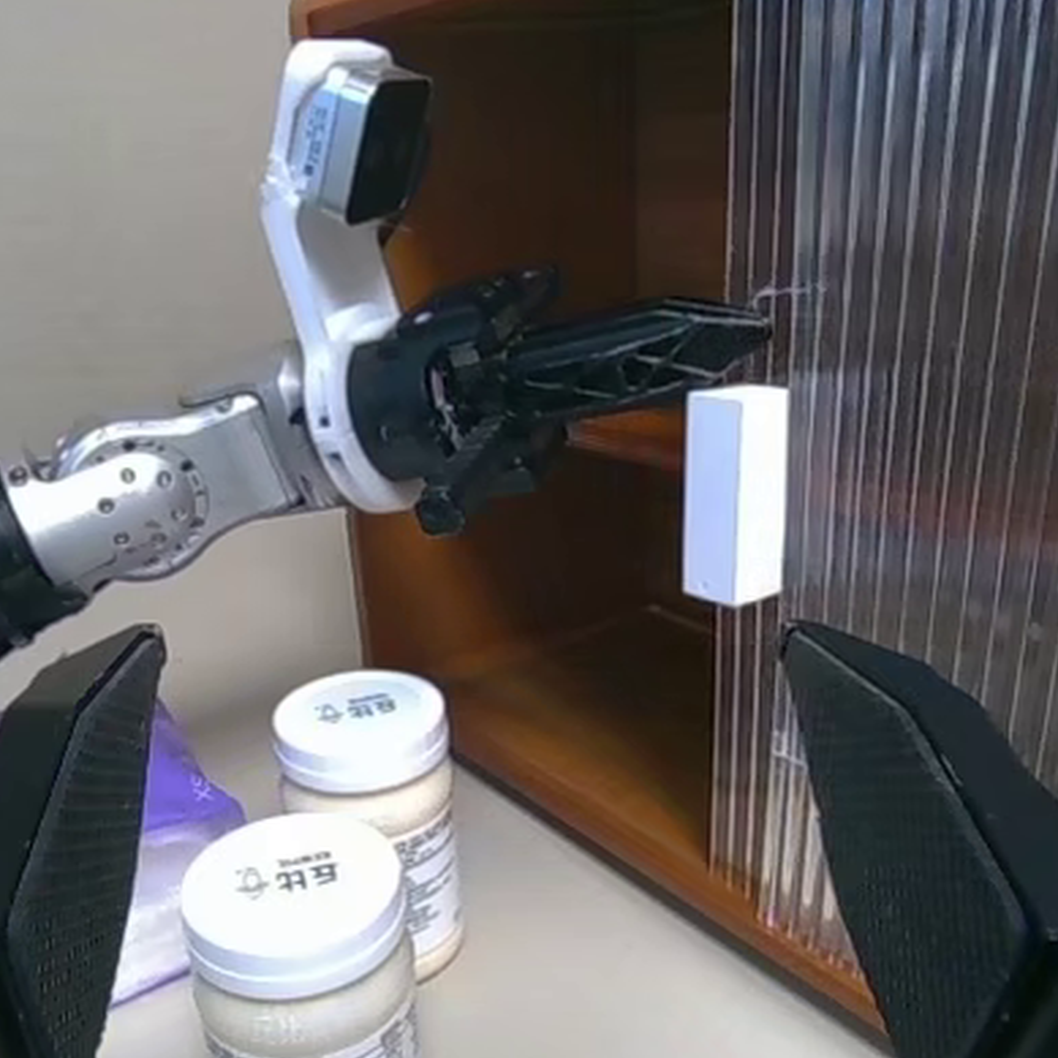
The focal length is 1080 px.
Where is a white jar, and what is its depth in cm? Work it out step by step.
Pixel: (295, 901)
Edges: (193, 990), (412, 966)
Apparent span = sqrt((412 - 193)^2 + (990 - 966)^2) = 220 px
Physical span: about 5.6 cm
Distance from the camera = focal length * physical span / apparent span = 1080 * 5.6 / 220 = 27.5 cm
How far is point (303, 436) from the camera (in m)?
0.337
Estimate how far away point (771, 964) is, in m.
0.359
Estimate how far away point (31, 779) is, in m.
0.079
